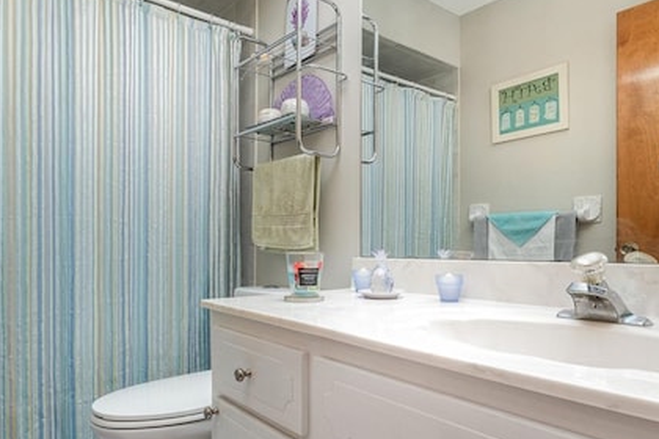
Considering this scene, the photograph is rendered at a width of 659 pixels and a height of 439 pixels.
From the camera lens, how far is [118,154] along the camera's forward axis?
5.55 feet

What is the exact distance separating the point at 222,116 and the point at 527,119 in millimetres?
1293

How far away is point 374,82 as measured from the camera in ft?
4.99

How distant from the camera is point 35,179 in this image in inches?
59.3

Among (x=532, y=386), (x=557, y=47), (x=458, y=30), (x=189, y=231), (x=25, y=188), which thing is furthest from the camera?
(x=189, y=231)

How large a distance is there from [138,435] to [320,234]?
2.89ft

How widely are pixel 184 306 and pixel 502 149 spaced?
133 centimetres

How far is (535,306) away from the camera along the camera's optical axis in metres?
1.03

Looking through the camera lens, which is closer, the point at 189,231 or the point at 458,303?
the point at 458,303

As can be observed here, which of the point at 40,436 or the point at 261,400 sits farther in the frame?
the point at 40,436

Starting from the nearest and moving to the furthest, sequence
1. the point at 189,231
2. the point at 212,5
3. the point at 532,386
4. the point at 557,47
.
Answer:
the point at 532,386
the point at 557,47
the point at 189,231
the point at 212,5

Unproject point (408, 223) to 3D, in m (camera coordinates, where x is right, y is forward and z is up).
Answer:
(0.24, 1.39, -0.01)

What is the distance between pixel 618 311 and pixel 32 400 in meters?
1.69

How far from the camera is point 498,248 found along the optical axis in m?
1.14

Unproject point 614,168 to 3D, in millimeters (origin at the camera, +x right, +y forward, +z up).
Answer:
(583, 948, 103)

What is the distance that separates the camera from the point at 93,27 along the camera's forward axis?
5.44ft

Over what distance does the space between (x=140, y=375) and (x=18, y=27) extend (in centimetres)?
128

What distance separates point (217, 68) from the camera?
196 centimetres

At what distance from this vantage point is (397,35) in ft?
4.74

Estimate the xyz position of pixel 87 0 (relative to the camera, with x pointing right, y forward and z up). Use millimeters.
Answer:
(-873, 1649, 784)

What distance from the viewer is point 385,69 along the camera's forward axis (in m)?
1.49

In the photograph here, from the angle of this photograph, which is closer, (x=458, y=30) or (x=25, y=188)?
(x=458, y=30)

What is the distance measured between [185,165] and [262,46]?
65 cm
